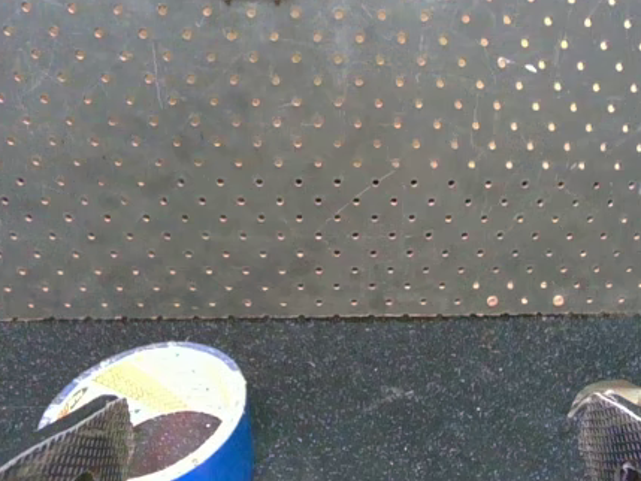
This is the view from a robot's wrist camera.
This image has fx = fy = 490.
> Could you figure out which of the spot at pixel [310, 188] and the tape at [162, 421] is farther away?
The spot at pixel [310, 188]
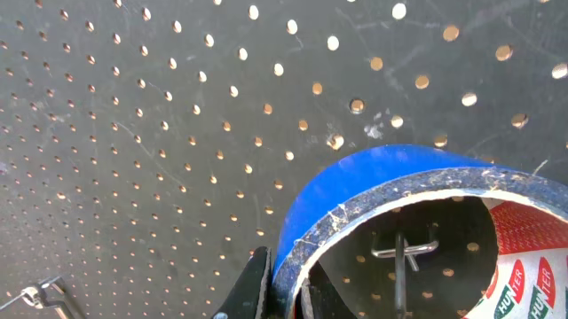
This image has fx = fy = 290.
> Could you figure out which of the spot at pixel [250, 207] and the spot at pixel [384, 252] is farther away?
The spot at pixel [250, 207]
